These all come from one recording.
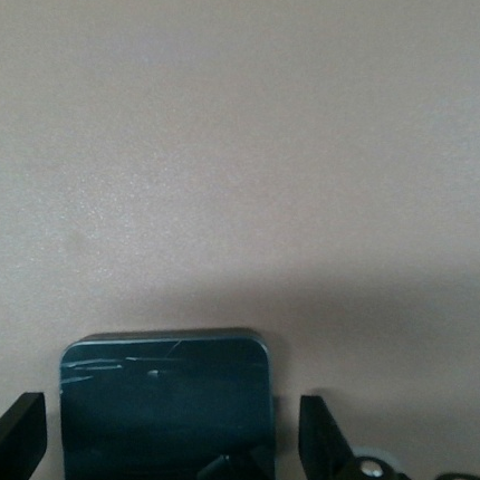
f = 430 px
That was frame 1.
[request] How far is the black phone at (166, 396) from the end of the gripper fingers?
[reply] 1.7 cm
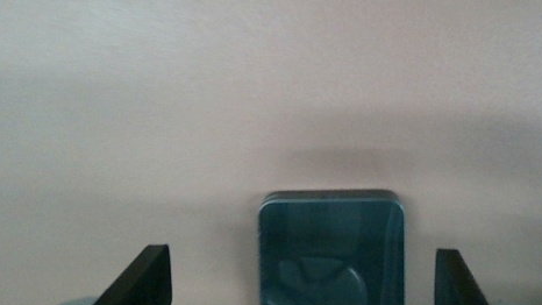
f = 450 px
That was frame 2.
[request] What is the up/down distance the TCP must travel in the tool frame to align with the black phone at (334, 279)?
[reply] 3.7 cm down
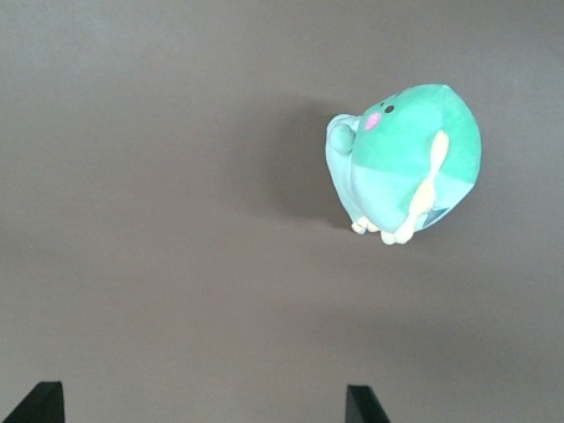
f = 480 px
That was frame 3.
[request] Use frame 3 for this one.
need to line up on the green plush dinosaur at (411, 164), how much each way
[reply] 14.7 cm right, then 7.9 cm up
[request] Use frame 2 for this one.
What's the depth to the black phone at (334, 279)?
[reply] 21.9 cm
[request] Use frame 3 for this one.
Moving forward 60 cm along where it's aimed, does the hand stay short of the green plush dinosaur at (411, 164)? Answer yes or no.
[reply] no
